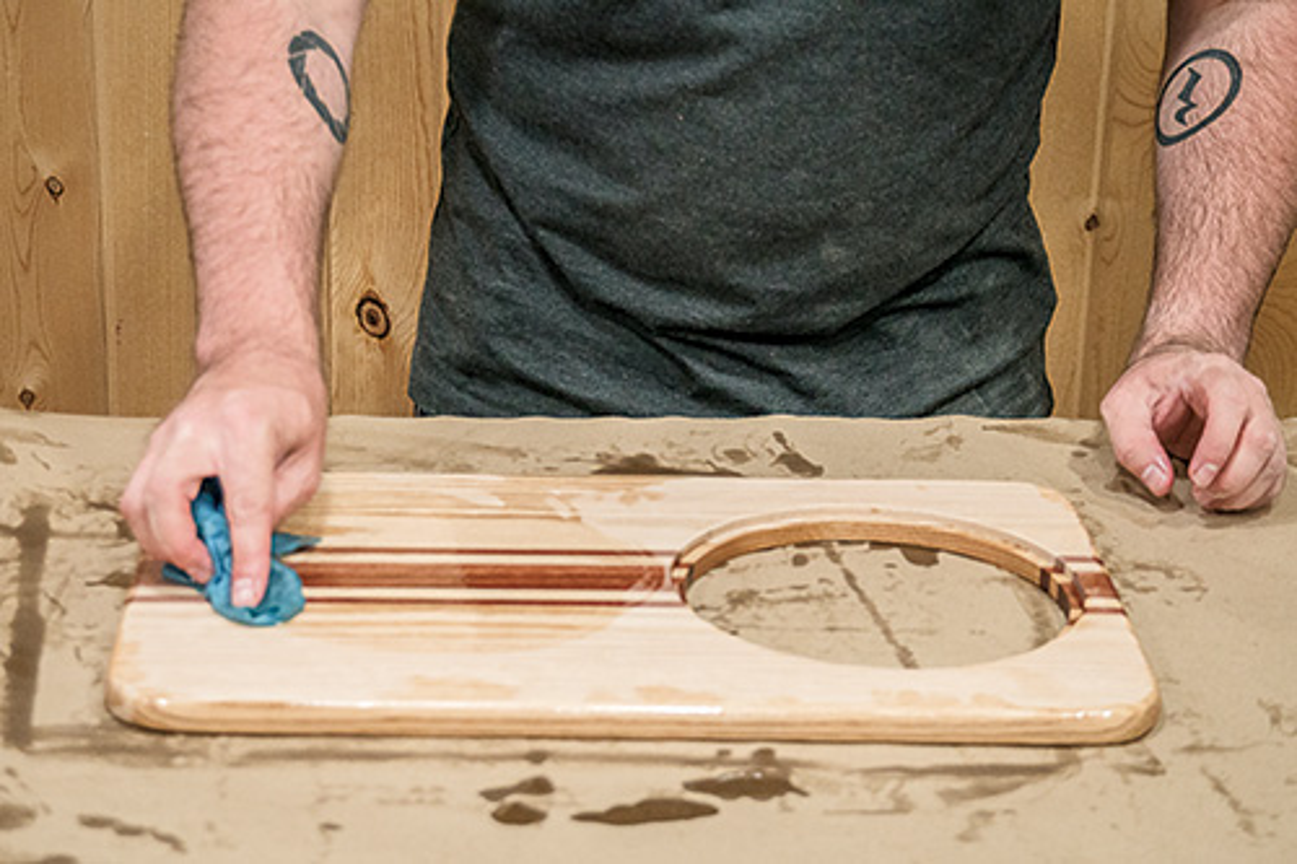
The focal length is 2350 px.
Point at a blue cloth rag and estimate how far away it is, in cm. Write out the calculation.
Position in the image: (221, 566)
Edge pixels: (193, 504), (289, 618)
Span in the image = √((289 - 193)² + (618 - 504)²) = 149 px
Real span ≈ 7.6 cm
Depth = focal length · real span / span in the image = 2350 · 7.6 / 149 = 119.9 cm
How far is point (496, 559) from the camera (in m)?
1.255
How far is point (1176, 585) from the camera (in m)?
1.305
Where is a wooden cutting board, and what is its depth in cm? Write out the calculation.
Position in the image: (621, 616)
Edge pixels: (123, 624), (1119, 616)
Span in the image = √((1119 - 123)² + (624 - 616)²) = 996 px
Real span ≈ 49.7 cm
Depth = focal length · real span / span in the image = 2350 · 49.7 / 996 = 117.3 cm
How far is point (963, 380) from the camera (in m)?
1.701
